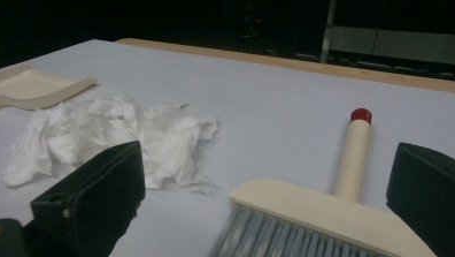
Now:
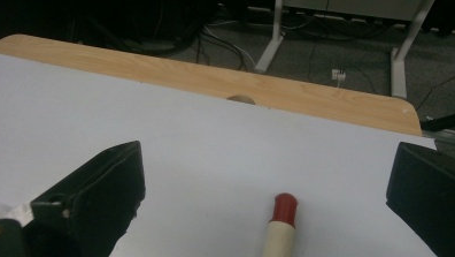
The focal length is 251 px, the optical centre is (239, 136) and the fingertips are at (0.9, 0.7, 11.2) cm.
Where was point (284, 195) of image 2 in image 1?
[359, 109]
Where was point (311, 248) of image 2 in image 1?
[387, 145]
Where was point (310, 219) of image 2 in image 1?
[383, 130]
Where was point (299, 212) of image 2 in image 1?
[372, 126]
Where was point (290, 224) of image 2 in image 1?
[368, 122]
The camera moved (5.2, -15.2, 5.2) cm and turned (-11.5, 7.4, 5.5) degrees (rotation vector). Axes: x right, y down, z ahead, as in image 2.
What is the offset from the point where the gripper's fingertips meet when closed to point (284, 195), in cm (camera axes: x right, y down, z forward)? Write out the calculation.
Same point in image 1: (359, 109)
Lens distortion: small
Without the rotation = (359, 109) rotated by (11.5, -7.4, -5.5) degrees = (320, 49)
Shift in y = 49 − 195 = -146 px
Pixels from centre = 49 − 136 = -87 px
Depth = (focal length × move down − pixels from centre × move ahead) ÷ shift = (251 × (-15.2) − (-87) × 5.2) ÷ (-146) = (-3815.2 − (-452.4)) ÷ (-146) = -3362.8 ÷ (-146) = 23.0 cm
Right of the camera = (x − centre x) × depth ÷ focal length = (284 − 239) × 23.0 ÷ 251 = 4.1 cm
Down from the camera = (y − centre y) × depth ÷ focal length = (195 − 136) × 23.0 ÷ 251 = 5.4 cm
Offset = (right, down, depth) − fingertips = (4.1, 5.4, 23.0) − (0.9, 0.7, 11.2) = (3.2, 4.7, 11.8) cm
Is that point where the fingertips would close? no
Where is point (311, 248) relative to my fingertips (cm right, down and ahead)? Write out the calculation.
Same point in image 1: (387, 145)
Lens distortion: small
Without the rotation = (387, 145) rotated by (11.5, -7.4, -5.5) degrees = (346, 83)
Shift in y = 83 − 248 = -165 px
Pixels from centre = 83 − 136 = -53 px
Depth = (focal length × move down − pixels from centre × move ahead) ÷ shift = (251 × (-15.2) − (-53) × 5.2) ÷ (-165) = (-3815.2 − (-275.6)) ÷ (-165) = -3539.6 ÷ (-165) = 21.5 cm
Right of the camera = (x − centre x) × depth ÷ focal length = (311 − 239) × 21.5 ÷ 251 = 6.2 cm
Down from the camera = (y − centre y) × depth ÷ focal length = (248 − 136) × 21.5 ÷ 251 = 9.6 cm
Offset = (right, down, depth) − fingertips = (6.2, 9.6, 21.5) − (0.9, 0.7, 11.2) = (5.3, 8.9, 10.3) cm
Is that point where the fingertips would close? no
